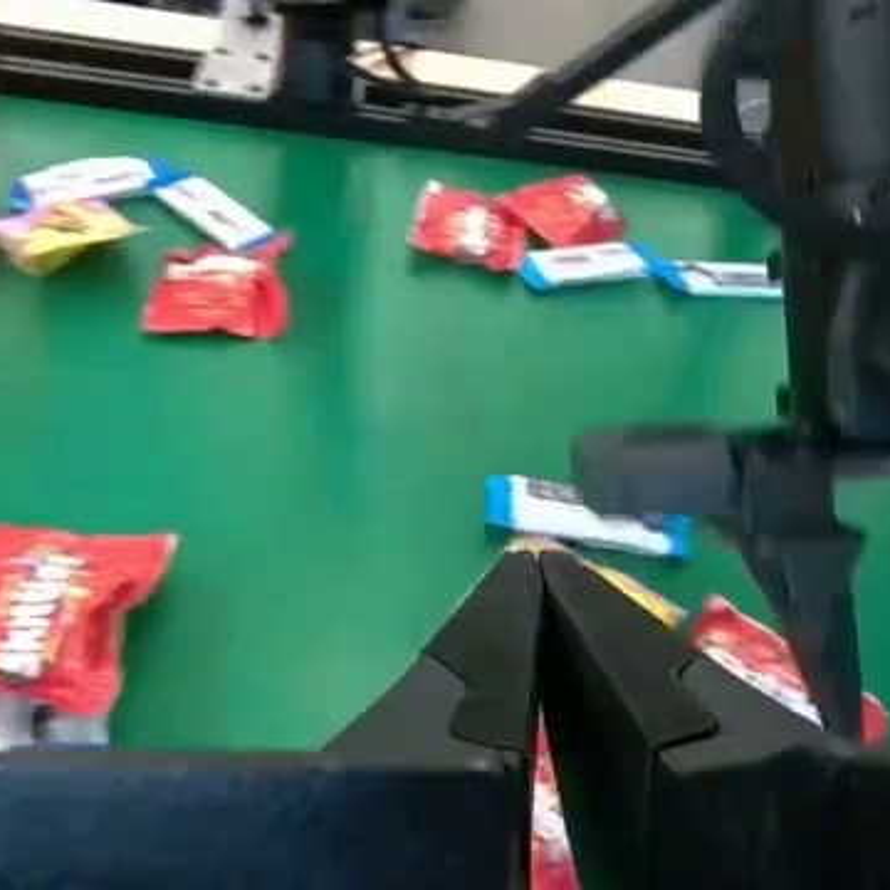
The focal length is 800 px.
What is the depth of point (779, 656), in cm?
33.5
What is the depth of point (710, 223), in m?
0.587
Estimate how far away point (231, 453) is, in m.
0.370
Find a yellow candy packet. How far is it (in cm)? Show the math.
Position in the image: (45, 236)
Edge pixels: (2, 249), (127, 221)
Size in the image = √((127 - 2)² + (249 - 221)²) = 128 px
Actual size ≈ 6.5 cm
Distance from the camera = focal length · actual size / size in the image = 800 · 6.5 / 128 = 40.6 cm
